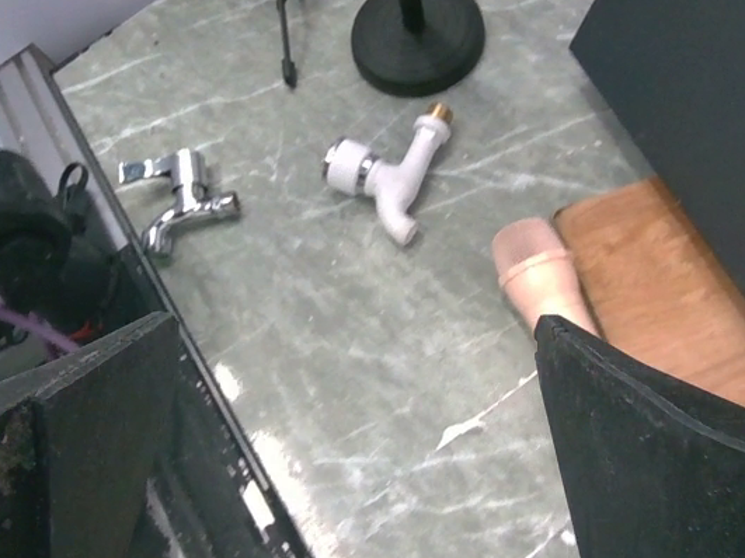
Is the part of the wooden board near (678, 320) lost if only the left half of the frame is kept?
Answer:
yes
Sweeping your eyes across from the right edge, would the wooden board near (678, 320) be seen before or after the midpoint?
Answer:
before
